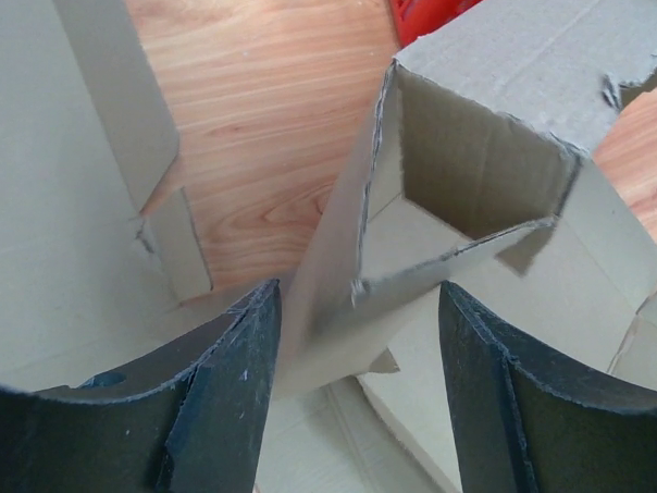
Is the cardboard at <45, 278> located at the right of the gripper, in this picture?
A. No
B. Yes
A
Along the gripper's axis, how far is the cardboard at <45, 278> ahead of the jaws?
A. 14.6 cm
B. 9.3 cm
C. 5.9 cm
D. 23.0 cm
C
